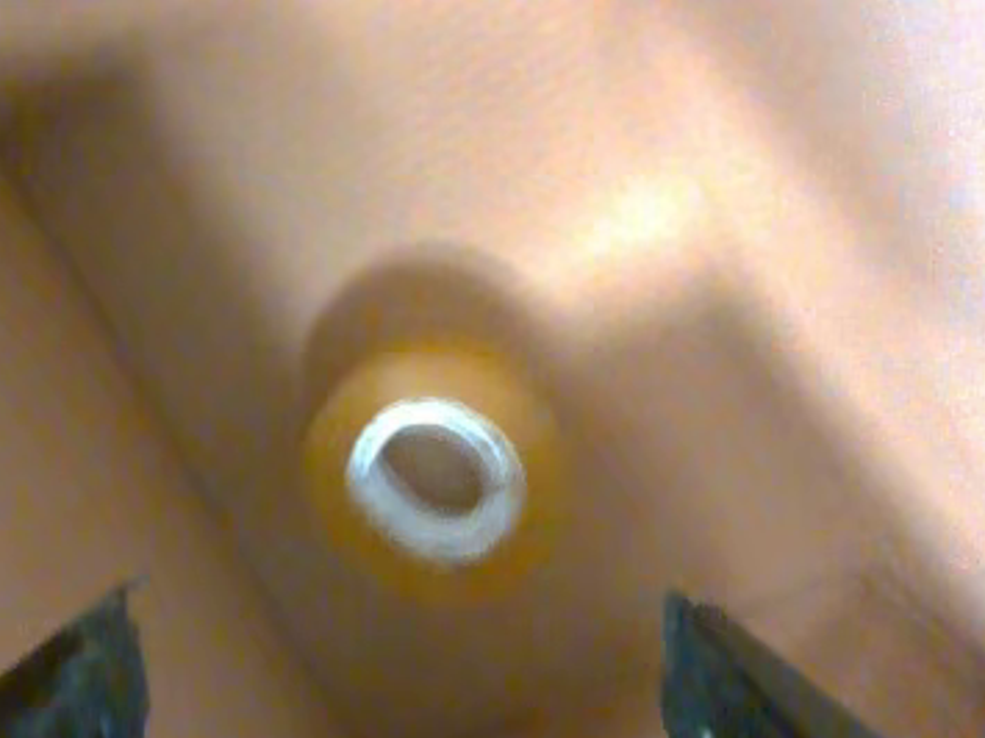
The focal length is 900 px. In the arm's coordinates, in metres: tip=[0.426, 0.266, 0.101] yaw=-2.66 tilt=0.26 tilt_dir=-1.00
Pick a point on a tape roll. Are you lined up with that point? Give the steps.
Tape roll: pixel (445, 539)
Spot straight below the gripper: (421, 393)
Offset right in the image ≈ 0.006 m
Offset up in the image ≈ -0.035 m
Image right, in the arm's axes = (cos(yaw), sin(yaw)) = (cos(-2.66), sin(-2.66)) = (-0.886, -0.463)
Image up, in the arm's axes = (-sin(yaw), cos(yaw)) = (0.463, -0.886)
Move = offset right × image right + offset up × image up = 0.006 × (-0.886, -0.463) + (-0.035) × (0.463, -0.886) = (-0.022, 0.028) m
New position = tip + move = (0.426, 0.266) + (-0.022, 0.028) = (0.404, 0.294) m
Length of the move = √((-0.022)² + 0.028²) = 0.036 m
Lined up (within 0.02 m)? 0.036 ≥ 0.02, so no
